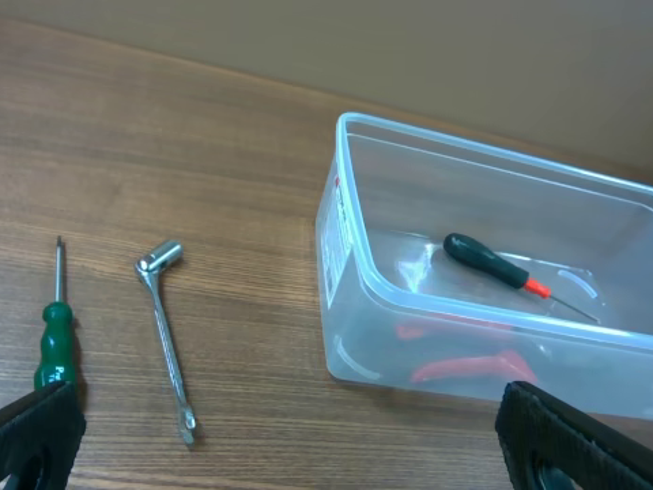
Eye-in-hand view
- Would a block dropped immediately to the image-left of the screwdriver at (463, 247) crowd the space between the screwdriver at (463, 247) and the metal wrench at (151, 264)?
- Yes.
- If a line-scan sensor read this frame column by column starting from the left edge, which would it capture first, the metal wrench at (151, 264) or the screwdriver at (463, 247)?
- The metal wrench.
